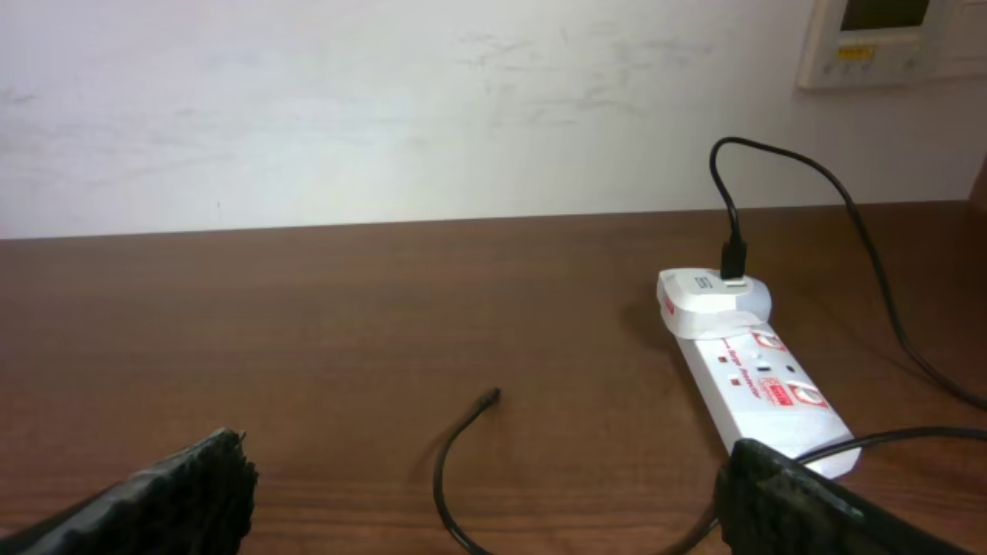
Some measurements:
Measured sideways from the fingers, the position of the black plug at [733, 258] is 17 cm right.
Distance from the fingertips to the power strip at [757, 370]: 29 cm.
In the gripper's forward direction, the gap from the tips to the black plug at [733, 258] measures 25 cm.
